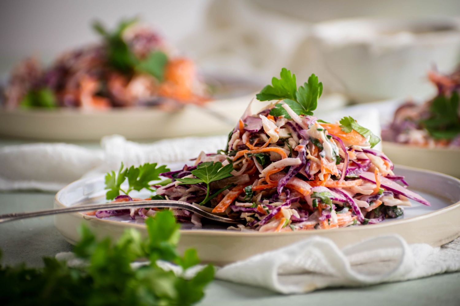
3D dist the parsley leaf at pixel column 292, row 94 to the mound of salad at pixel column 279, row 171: 0.055 m
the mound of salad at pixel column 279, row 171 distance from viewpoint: 0.476 m
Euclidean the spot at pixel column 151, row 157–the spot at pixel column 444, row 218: 0.253 m
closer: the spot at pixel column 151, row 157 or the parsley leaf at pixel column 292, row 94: The parsley leaf at pixel column 292, row 94
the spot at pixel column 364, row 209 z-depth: 0.483 m
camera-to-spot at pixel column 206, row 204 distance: 0.496 m
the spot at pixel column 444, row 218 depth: 0.460 m
